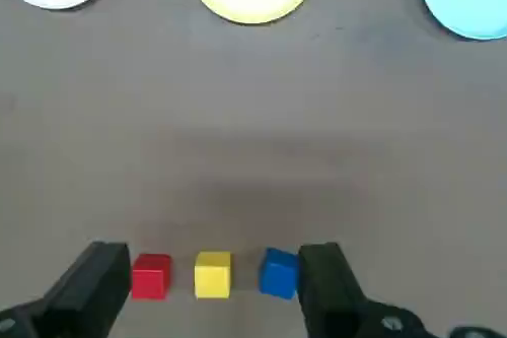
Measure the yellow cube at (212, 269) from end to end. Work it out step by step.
Real span ≈ 6.4 cm
Edge pixels: (212, 252), (212, 297)
Apparent span = 297 − 252 = 45 px
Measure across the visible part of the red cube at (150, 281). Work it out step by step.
Real span ≈ 6.4 cm
Edge pixels: (150, 298), (152, 254)
Apparent span = √((152 − 150)² + (298 − 254)²) = 44 px
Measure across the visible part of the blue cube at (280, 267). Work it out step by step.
Real span ≈ 6.3 cm
Edge pixels: (275, 295), (283, 251)
Apparent span = √((283 − 275)² + (295 − 251)²) = 45 px
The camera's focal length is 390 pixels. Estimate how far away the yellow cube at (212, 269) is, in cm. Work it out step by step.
Distance = focal length × real span / apparent span = 390 × 6.4 / 45 = 55.5 cm
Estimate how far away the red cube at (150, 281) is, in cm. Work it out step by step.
Distance = focal length × real span / apparent span = 390 × 6.4 / 44 = 56.7 cm
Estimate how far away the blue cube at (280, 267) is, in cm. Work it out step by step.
Distance = focal length × real span / apparent span = 390 × 6.3 / 45 = 54.6 cm
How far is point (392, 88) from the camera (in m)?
0.555
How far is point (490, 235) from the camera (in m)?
0.585
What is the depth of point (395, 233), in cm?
59.1
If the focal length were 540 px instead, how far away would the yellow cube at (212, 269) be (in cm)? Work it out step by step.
Distance = focal length × real span / apparent span = 540 × 6.4 / 45 = 76.8 cm
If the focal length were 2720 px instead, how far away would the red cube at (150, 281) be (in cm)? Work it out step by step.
Distance = focal length × real span / apparent span = 2720 × 6.4 / 44 = 395.6 cm
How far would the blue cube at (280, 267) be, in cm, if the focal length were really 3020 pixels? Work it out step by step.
Distance = focal length × real span / apparent span = 3020 × 6.3 / 45 = 422.8 cm
